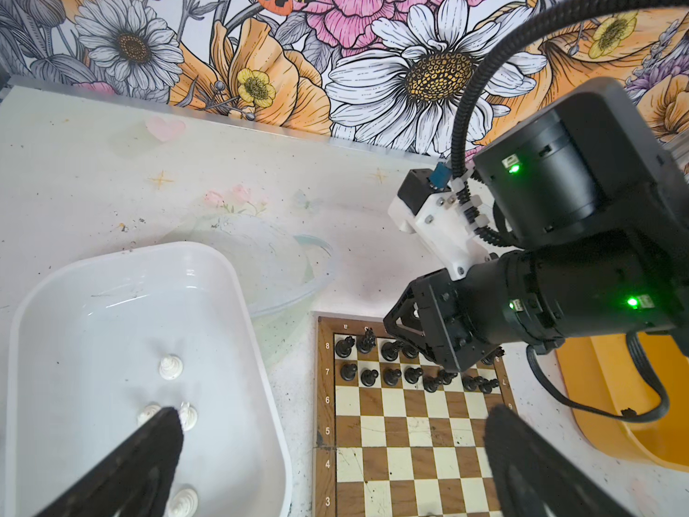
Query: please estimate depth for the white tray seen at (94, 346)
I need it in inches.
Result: 11.3 inches
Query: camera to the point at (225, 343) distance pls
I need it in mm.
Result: 323 millimeters
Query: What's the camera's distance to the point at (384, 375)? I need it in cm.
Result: 34.7 centimeters
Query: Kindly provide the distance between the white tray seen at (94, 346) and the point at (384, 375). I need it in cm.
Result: 28.5 centimeters
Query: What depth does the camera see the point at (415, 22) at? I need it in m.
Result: 0.429 meters
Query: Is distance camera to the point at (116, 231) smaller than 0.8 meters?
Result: yep
